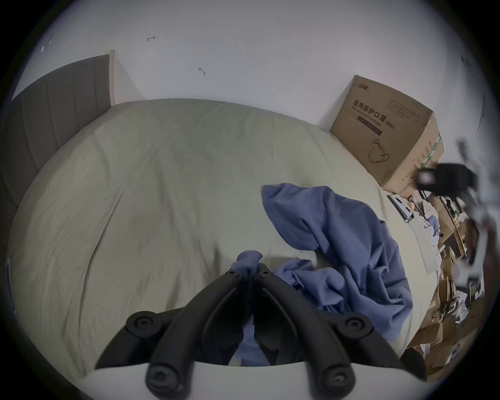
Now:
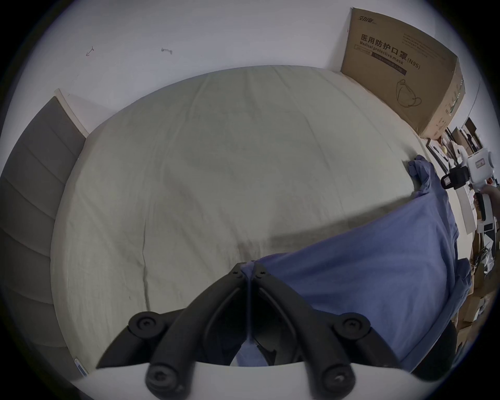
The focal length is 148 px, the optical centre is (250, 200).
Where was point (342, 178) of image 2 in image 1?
[280, 180]
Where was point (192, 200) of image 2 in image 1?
[180, 160]
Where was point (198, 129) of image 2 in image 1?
[200, 131]
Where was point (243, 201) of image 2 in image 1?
[210, 169]
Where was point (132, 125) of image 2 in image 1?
[155, 113]
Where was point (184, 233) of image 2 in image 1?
[167, 173]
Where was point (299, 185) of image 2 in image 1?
[247, 173]
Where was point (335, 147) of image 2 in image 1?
[284, 165]
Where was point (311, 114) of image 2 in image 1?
[278, 146]
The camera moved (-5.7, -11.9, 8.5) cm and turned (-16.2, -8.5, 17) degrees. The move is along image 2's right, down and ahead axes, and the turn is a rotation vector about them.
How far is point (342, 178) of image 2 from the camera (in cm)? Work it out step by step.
Match in image 1: (280, 180)
Lens distortion: too large to triangulate
Depth by eye ≈ 19.3 cm
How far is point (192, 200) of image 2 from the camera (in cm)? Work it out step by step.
Match in image 1: (180, 160)
Lens distortion: too large to triangulate
Depth by eye ≈ 18.7 cm
